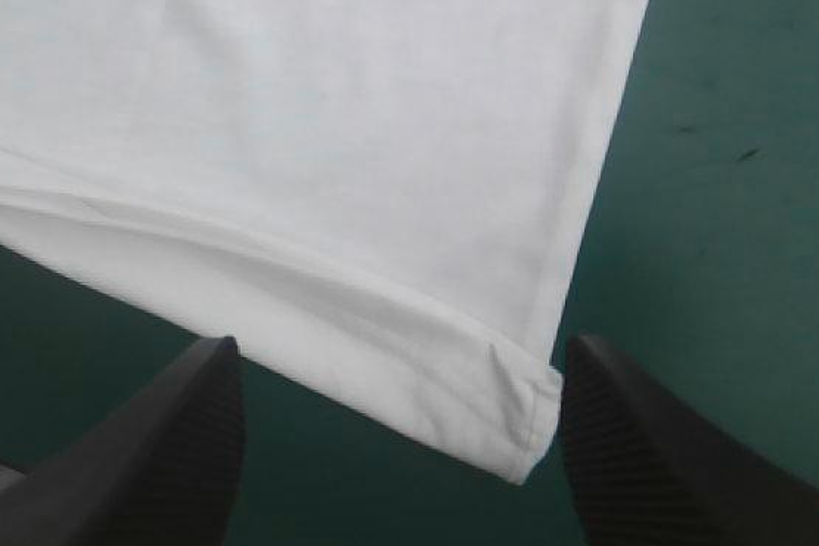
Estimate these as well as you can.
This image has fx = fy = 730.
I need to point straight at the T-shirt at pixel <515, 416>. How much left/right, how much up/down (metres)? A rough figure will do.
0.04 meters to the right, 0.08 meters down
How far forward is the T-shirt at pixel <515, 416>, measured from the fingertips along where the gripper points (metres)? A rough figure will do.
0.09 meters
